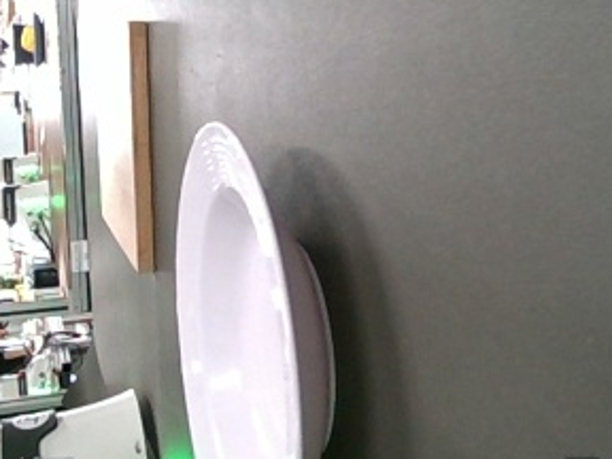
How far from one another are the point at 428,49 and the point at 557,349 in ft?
0.34

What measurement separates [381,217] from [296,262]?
0.06 meters

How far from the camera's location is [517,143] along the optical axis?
0.696 ft

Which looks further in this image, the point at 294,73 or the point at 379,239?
the point at 294,73

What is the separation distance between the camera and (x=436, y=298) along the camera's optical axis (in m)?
0.26

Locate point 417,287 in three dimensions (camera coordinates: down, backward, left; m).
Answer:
(0.019, -0.272, -0.037)

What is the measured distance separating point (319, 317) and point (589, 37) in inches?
7.37

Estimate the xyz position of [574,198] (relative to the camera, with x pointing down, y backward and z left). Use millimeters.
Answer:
(-7, -191, -64)

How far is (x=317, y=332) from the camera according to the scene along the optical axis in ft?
1.09

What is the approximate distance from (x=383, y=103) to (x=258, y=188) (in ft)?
0.20

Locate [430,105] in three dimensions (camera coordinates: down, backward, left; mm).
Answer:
(-39, -255, -39)

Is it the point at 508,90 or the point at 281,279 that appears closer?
the point at 508,90

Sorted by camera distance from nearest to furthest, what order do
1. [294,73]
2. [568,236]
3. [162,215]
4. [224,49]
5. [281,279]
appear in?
[568,236]
[281,279]
[294,73]
[224,49]
[162,215]

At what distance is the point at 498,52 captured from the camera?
0.22m

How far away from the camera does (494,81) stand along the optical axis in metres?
0.22

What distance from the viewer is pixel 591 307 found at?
188mm

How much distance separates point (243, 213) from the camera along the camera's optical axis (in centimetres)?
40.8

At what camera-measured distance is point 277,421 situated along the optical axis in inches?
15.50

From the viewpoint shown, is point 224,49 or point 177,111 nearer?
point 224,49

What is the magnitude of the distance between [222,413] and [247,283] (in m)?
0.07

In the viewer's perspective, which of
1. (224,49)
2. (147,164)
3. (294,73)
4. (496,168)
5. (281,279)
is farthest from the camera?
(147,164)

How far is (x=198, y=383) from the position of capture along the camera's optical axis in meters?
0.47

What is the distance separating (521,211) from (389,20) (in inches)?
3.82
